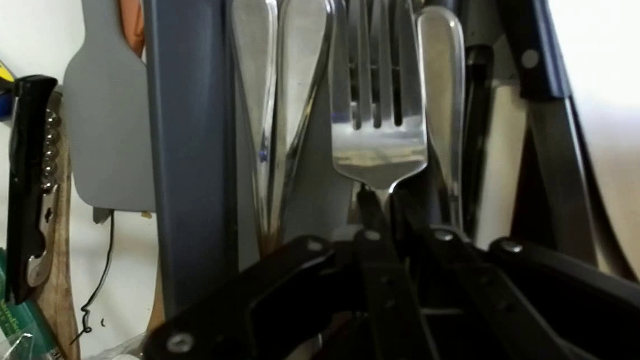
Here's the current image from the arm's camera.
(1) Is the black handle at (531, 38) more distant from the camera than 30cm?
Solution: Nope
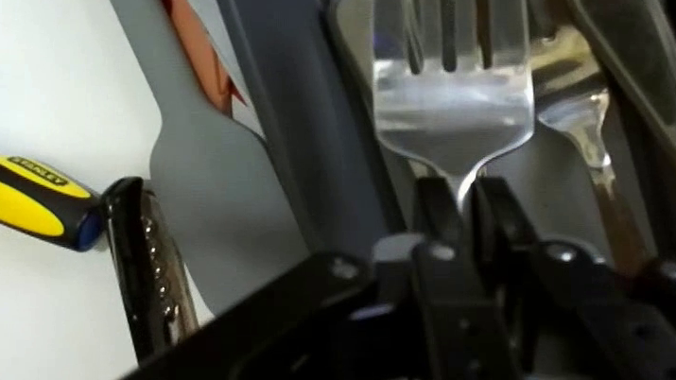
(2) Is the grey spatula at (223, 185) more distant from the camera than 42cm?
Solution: Nope
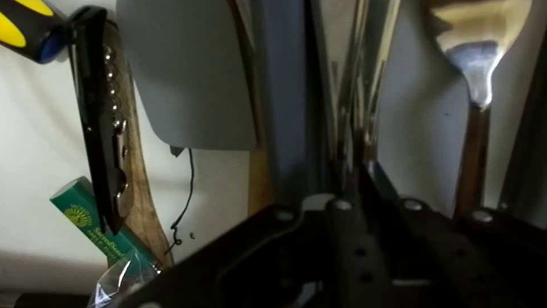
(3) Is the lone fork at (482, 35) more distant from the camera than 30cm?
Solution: Nope
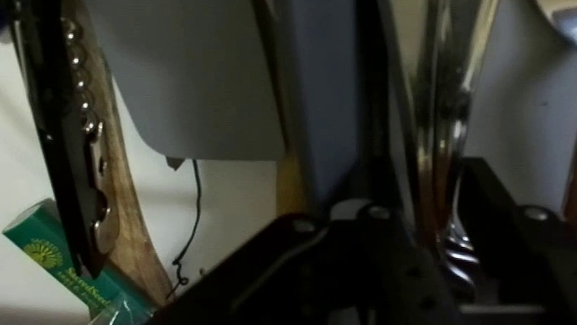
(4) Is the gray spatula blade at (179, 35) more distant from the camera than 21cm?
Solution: Nope
